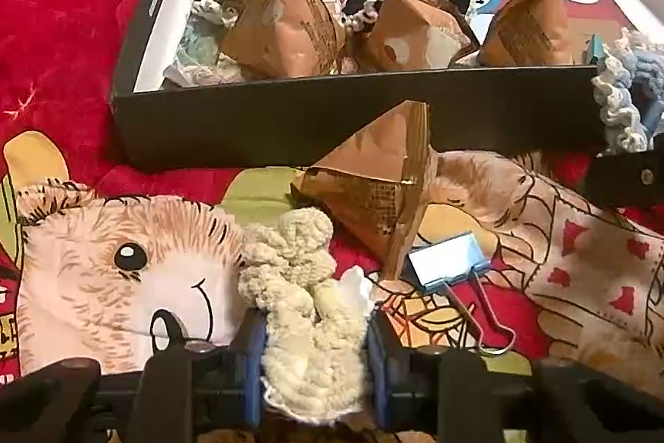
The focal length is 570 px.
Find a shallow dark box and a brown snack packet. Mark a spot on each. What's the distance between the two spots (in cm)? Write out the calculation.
Shallow dark box: pixel (505, 109), depth ≈ 21.6 cm
Brown snack packet: pixel (285, 33), depth ≈ 23.2 cm
Difference across the image ≈ 9.4 cm
Depth difference = 23.2 − 21.6 = 1.6 cm
Straight-line distance = √(difference across the image² + depth difference²) = √(9.4² + 1.6²) = 9.5 cm
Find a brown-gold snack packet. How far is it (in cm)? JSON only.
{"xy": [421, 30], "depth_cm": 23.1}
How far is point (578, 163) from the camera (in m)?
0.224
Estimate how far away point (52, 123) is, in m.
0.243
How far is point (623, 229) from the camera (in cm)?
18.9
